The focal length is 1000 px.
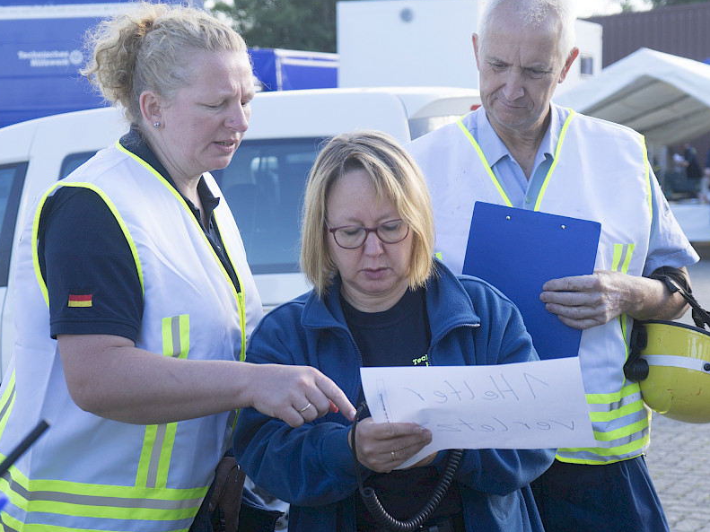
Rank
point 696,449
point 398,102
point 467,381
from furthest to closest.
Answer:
1. point 696,449
2. point 398,102
3. point 467,381

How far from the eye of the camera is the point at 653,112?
1707 cm

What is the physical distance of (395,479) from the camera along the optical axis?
2.05m

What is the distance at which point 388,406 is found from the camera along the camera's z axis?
1821 millimetres

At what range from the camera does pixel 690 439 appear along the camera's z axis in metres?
6.49

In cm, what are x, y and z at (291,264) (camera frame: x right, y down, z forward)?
(-27, -1, 424)

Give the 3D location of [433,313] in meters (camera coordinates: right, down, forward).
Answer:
(0.17, 0.10, 2.11)

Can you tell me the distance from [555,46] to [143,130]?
1.01 metres

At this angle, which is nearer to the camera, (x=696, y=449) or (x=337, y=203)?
(x=337, y=203)

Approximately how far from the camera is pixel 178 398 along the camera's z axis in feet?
6.10

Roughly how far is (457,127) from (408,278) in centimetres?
61

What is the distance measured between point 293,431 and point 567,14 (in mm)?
1246

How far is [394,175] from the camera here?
213cm

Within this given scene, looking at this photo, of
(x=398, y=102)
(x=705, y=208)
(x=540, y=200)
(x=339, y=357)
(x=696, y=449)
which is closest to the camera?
(x=339, y=357)

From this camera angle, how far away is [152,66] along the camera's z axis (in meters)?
2.07

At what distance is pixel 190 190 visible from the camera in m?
2.19

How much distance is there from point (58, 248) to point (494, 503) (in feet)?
3.31

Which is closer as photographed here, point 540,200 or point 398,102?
point 540,200

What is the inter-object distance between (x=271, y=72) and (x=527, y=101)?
6990 millimetres

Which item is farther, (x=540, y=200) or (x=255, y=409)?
(x=540, y=200)

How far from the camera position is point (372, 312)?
218 centimetres

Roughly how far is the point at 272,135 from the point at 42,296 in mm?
2459

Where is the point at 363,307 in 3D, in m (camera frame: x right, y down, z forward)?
(0.02, 0.09, 2.19)
